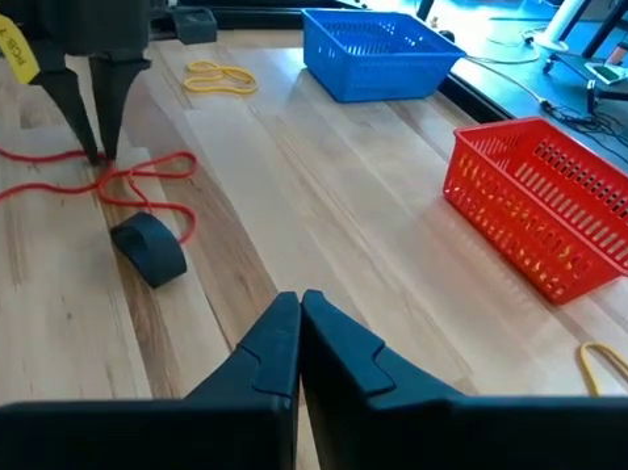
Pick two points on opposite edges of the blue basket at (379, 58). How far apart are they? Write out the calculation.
Real span ≈ 16.8 cm
Opposite edges: (304, 55), (464, 55)
Span in the image = 464 - 304 = 160 px
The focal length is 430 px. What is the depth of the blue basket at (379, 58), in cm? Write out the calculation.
Distance from the camera = focal length × real span / span in the image = 430 × 16.8 / 160 = 45.1 cm
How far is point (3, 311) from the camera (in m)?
0.224
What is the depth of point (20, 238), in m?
0.259
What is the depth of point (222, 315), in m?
0.246
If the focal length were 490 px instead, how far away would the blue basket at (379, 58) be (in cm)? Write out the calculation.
Distance from the camera = focal length × real span / span in the image = 490 × 16.8 / 160 = 51.5 cm
